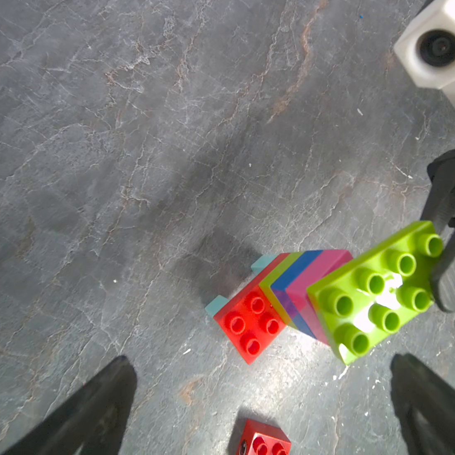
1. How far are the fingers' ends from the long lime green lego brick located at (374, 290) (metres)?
0.053 metres
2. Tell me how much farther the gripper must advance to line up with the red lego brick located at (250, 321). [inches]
2.4 inches
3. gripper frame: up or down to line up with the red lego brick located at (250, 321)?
down
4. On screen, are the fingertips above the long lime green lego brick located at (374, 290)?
no
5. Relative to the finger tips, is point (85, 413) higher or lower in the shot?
lower
